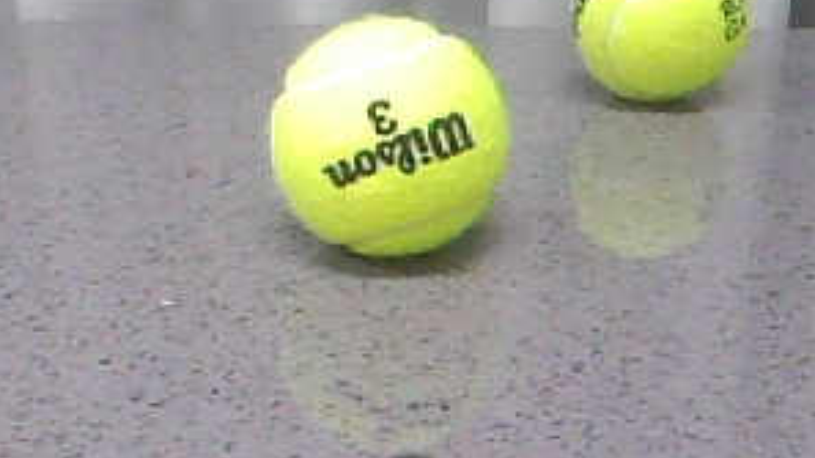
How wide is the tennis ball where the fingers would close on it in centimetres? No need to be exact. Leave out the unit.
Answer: 6
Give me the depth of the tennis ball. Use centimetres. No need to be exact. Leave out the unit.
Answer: 34
